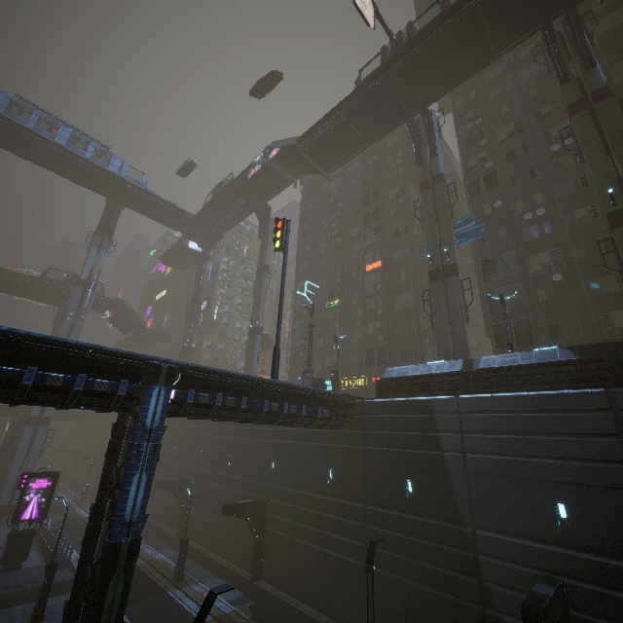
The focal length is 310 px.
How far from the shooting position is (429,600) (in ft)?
48.1

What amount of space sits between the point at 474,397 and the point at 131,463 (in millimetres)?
15537

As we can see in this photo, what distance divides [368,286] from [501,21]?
2354cm

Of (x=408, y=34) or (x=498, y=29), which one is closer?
(x=498, y=29)

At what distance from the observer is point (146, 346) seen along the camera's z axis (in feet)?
224

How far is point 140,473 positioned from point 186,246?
51646mm

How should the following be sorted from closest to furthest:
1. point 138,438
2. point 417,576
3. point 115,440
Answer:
point 138,438 < point 115,440 < point 417,576

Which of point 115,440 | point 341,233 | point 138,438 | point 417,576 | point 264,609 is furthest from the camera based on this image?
point 341,233

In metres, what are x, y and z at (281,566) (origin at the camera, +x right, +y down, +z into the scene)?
(-2.03, 17.43, 21.33)

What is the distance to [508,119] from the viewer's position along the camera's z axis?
31297 mm

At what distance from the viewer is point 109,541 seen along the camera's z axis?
10312 millimetres

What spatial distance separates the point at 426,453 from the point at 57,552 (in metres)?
26.5

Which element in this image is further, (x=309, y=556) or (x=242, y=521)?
(x=242, y=521)

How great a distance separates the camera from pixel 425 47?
24484mm

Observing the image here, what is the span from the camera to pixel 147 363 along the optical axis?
13.2 meters

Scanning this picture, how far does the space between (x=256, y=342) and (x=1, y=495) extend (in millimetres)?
31194

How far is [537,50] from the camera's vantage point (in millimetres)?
31484

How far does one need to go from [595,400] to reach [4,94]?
60.6 meters

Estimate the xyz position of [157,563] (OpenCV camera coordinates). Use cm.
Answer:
(-1179, 1922, 2380)

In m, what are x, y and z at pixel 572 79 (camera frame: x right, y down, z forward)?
(17.99, -15.98, 21.44)

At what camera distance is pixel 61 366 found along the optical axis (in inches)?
409

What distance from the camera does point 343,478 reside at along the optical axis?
2003 centimetres

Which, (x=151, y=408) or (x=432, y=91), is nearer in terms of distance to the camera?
(x=151, y=408)
